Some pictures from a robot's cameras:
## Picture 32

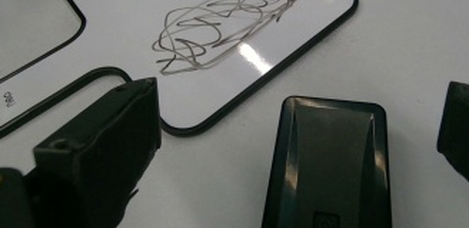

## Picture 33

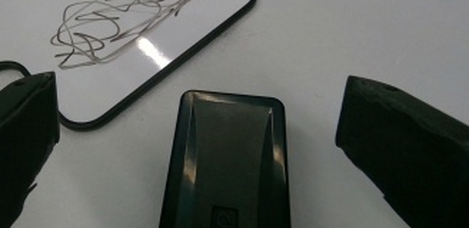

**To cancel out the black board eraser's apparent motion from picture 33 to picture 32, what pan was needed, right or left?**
Right

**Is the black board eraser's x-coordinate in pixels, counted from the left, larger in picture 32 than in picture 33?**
Yes

